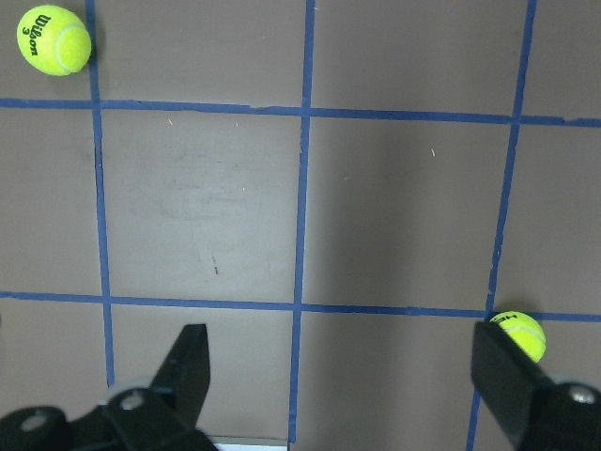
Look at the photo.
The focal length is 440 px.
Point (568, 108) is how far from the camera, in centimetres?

49.9 centimetres or so.

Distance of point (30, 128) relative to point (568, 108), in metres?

It comes to 0.619 metres.

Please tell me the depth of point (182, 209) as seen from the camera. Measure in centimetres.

Depth: 52.7 centimetres.

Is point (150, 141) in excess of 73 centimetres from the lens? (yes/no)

No.

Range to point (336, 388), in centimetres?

57.5 centimetres or so.

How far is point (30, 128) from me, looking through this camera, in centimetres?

It's roughly 50.7 centimetres from the lens.

